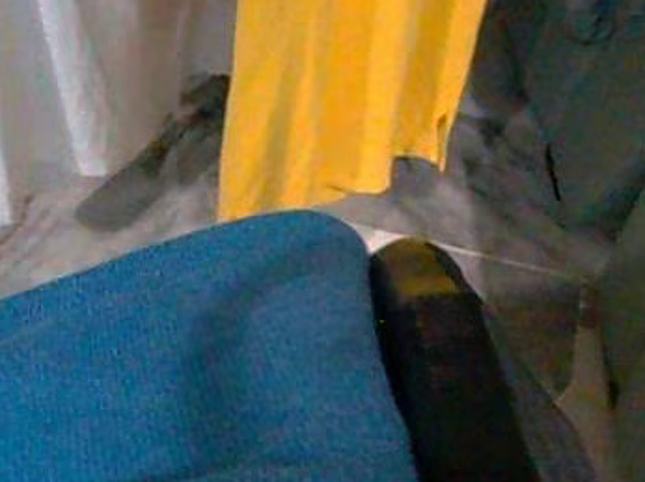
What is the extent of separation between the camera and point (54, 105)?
749 millimetres

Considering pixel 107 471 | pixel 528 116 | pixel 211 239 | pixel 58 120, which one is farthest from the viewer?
pixel 528 116

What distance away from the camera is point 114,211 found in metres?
0.999

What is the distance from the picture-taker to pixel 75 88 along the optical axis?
0.742 meters

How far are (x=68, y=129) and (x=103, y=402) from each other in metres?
0.756

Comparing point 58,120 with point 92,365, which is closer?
point 92,365

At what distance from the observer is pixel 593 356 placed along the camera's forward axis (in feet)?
3.208

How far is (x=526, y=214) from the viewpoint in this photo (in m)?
1.122

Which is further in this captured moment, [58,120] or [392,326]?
[58,120]

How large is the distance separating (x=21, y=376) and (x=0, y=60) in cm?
69.1

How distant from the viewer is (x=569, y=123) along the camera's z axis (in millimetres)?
1091

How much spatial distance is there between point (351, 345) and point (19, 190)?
0.789 meters

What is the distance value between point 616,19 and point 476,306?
98.6 centimetres

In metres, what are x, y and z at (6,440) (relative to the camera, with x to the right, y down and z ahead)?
(-0.029, 0.019, 0.069)

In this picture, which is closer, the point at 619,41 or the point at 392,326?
the point at 392,326

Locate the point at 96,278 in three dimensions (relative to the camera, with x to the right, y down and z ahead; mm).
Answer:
(-26, 4, 86)

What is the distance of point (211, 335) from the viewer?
2.95 inches

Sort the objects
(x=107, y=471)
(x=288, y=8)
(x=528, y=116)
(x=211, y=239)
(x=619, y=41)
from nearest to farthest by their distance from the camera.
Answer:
(x=107, y=471), (x=211, y=239), (x=288, y=8), (x=619, y=41), (x=528, y=116)

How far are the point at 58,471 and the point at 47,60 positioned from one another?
28.08 inches

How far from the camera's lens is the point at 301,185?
78.3 centimetres

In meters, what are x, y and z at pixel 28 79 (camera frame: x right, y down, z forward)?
(-0.283, -0.156, 0.716)

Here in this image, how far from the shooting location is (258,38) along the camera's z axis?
651mm

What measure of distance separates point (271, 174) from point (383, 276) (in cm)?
68.2
